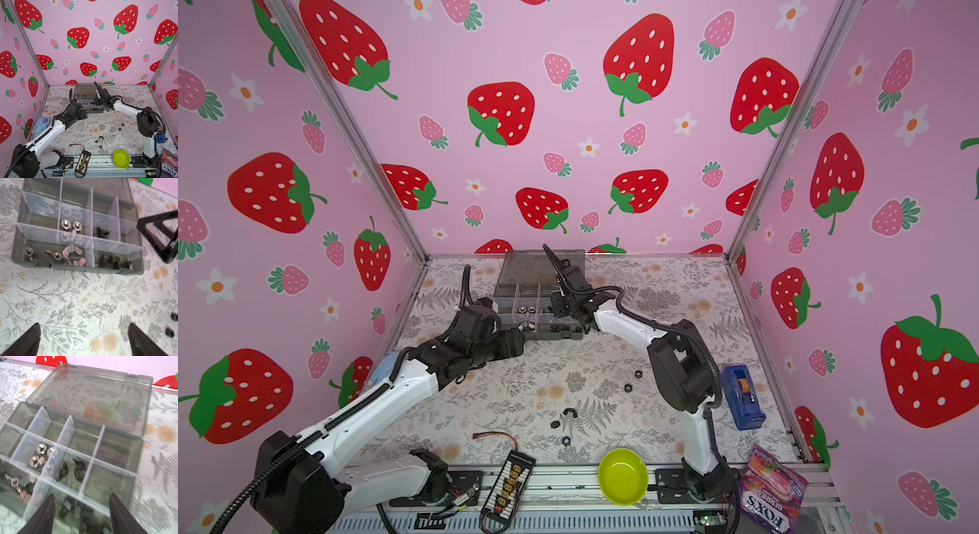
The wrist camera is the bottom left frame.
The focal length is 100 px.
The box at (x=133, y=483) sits 10.6 cm from the gripper's fingertips.
